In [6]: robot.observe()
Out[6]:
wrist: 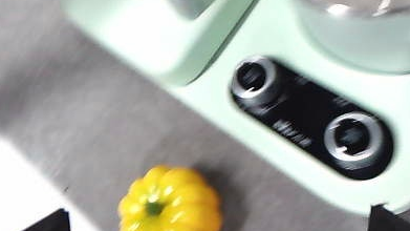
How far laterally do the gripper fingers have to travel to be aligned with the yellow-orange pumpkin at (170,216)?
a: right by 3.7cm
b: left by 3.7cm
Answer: b
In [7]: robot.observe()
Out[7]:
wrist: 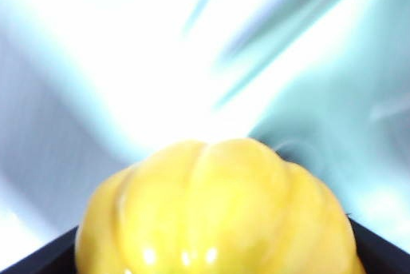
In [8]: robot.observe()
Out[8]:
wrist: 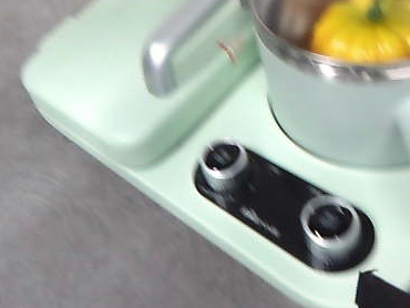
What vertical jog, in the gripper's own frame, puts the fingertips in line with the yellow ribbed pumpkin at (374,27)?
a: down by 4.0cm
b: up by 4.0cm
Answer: b
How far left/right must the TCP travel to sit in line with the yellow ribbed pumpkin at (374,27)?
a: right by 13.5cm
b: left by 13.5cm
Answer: a
